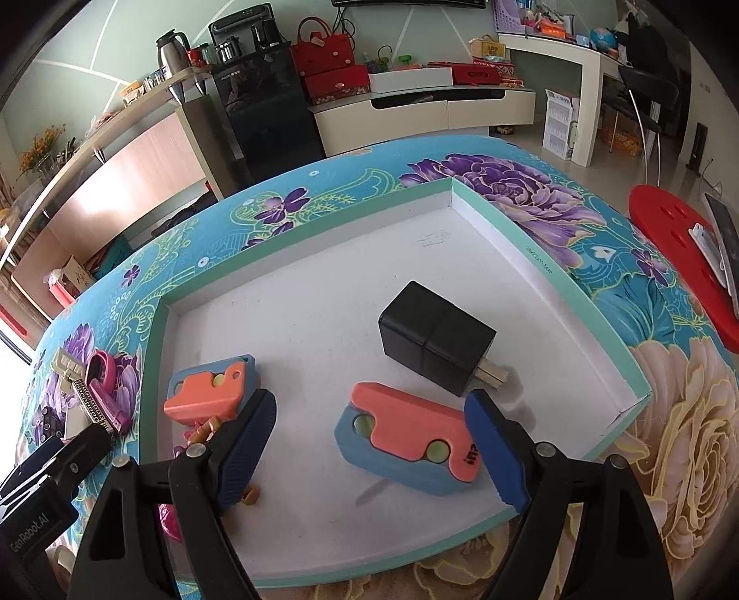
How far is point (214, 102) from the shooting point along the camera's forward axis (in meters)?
0.90

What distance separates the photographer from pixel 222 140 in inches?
38.27

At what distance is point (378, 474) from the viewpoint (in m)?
0.11

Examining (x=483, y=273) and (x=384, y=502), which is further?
(x=483, y=273)

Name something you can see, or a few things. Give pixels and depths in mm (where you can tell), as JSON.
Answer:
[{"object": "shallow teal-rimmed box", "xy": [596, 314], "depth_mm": 122}, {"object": "red stool", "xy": [679, 249]}, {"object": "black charger block", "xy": [434, 341], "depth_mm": 121}]

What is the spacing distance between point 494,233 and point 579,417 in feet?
0.48

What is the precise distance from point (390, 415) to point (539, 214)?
222 millimetres

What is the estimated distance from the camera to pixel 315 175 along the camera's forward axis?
1.040 ft

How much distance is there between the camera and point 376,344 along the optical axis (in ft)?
0.56

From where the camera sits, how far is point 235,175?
1.08 metres

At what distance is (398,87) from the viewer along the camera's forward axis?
977 millimetres

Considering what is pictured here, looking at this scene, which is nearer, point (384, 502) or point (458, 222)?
point (384, 502)

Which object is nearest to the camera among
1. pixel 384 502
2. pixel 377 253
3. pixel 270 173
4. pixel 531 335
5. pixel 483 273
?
pixel 384 502

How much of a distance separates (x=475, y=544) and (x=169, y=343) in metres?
0.26

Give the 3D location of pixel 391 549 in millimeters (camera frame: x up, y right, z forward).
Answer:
(-111, 11, 101)

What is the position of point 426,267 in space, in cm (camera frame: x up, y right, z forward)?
(3.6, 4.2, 20.0)

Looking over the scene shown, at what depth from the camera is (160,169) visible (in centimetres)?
93.7

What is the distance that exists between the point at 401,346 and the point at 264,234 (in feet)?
0.68
